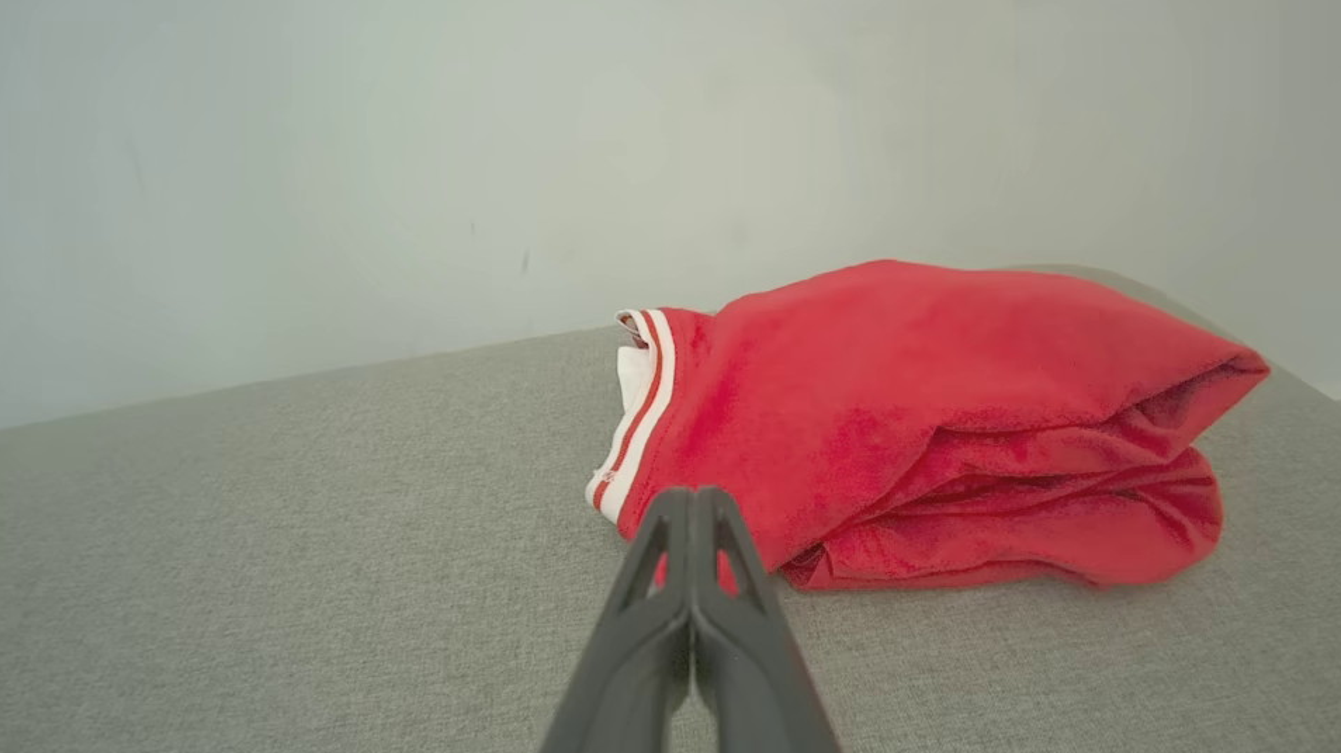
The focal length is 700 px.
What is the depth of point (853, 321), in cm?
25.2
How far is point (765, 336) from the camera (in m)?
0.261
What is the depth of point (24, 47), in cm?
44.4
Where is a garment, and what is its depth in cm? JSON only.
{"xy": [938, 417], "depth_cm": 21.0}
